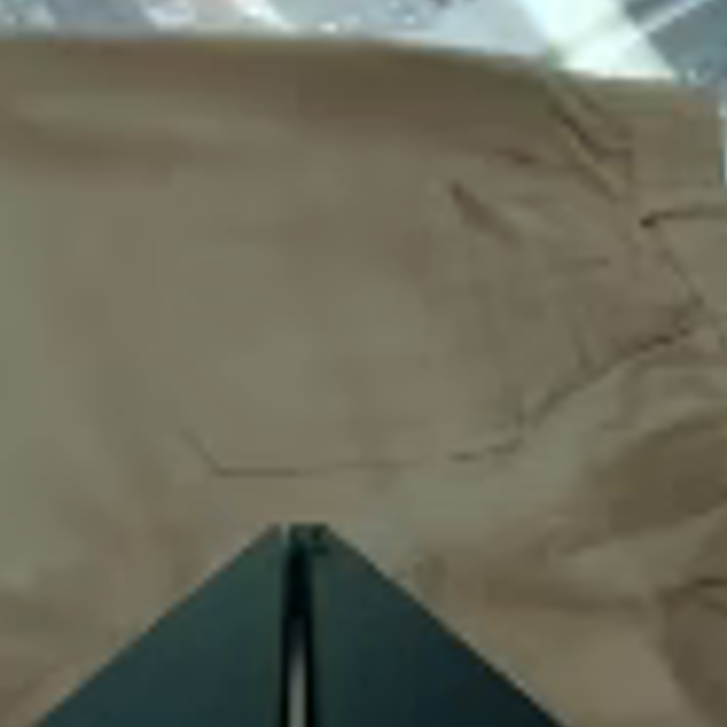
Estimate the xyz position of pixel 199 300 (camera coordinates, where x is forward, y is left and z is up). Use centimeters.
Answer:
(54.9, 4.8, 1.8)

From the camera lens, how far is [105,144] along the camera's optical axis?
1.842 ft

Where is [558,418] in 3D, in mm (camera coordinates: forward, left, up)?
(559, -57, -16)

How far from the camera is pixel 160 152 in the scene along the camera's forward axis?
0.567m

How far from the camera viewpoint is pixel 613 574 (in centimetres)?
53.6

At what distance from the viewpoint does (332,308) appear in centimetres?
56.1

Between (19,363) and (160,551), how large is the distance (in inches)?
2.65

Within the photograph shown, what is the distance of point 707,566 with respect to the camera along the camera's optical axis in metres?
0.547

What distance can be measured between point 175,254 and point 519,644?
15.1cm

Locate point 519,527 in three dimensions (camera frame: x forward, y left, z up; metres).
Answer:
(0.535, -0.044, -0.046)

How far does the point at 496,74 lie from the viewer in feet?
2.025

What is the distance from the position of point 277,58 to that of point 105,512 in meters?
0.167

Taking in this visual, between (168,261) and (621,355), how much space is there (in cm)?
14.1

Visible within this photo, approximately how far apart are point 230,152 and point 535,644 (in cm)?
17.5

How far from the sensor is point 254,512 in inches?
20.36

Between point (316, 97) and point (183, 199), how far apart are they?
0.059 meters

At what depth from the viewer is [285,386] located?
0.542 m

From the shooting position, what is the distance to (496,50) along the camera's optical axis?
62.5 cm
